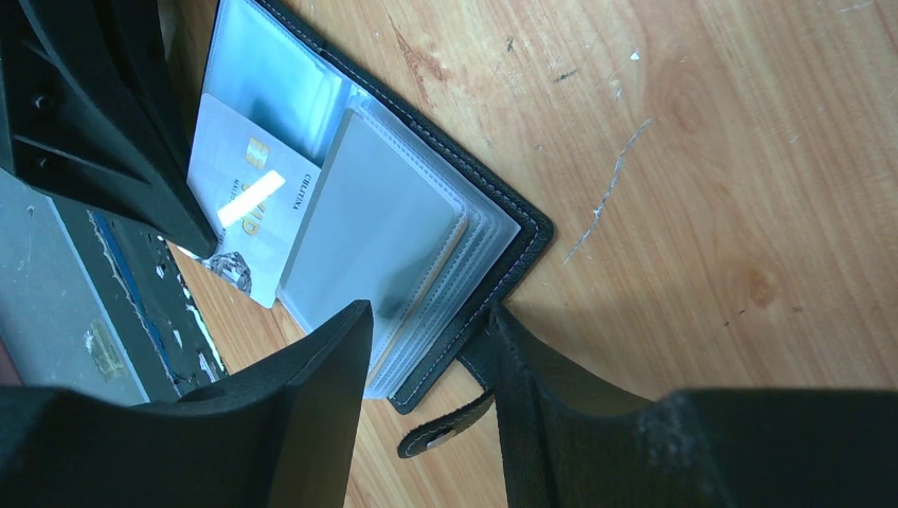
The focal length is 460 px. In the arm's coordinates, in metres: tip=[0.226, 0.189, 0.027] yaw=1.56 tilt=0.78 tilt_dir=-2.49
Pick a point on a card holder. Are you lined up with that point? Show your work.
Card holder: pixel (381, 222)
Going straight down, the gripper lands at: (426, 311)
Offset right in the image ≈ -0.015 m
Offset up in the image ≈ 0.029 m
Image right, in the arm's axes = (cos(yaw), sin(yaw)) = (cos(1.56), sin(1.56)) = (0.011, 1.000)
Image up, in the arm's axes = (-sin(yaw), cos(yaw)) = (-1.000, 0.011)
Move = offset right × image right + offset up × image up = -0.015 × (0.011, 1.000) + 0.029 × (-1.000, 0.011) = (-0.029, -0.015) m
Target = tip + move = (0.226, 0.189) + (-0.029, -0.015) = (0.197, 0.174) m
Distance to move = √((-0.029)² + (-0.015)²) = 0.033 m
Lined up (within 0.02 m)? 0.033 ≥ 0.02, so no
